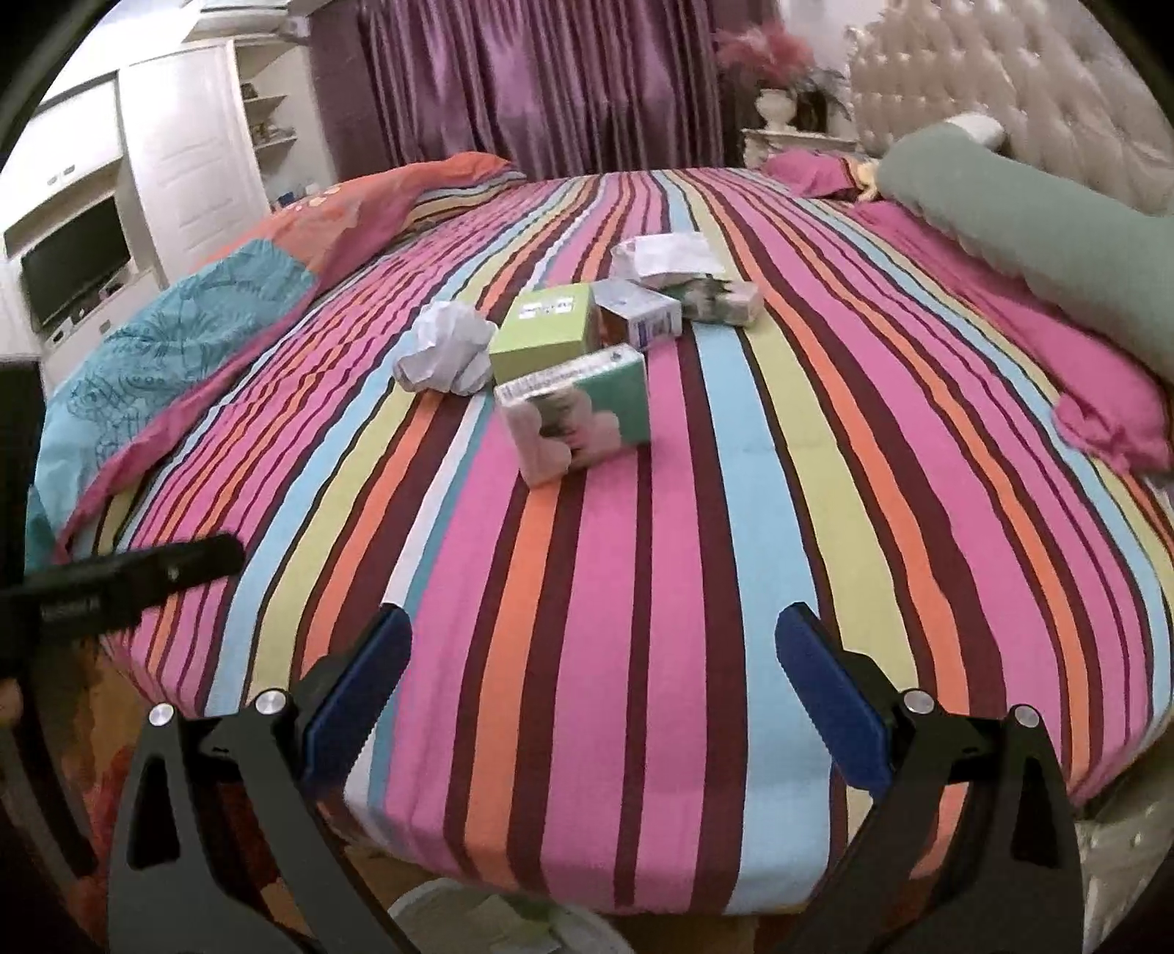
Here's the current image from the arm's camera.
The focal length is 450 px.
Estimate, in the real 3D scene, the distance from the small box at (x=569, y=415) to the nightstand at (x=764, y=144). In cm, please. about 187.2 centimetres
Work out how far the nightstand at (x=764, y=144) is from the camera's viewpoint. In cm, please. about 134.5 centimetres
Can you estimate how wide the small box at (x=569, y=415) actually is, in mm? about 69 millimetres
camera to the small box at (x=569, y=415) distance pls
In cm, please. about 21.2 centimetres
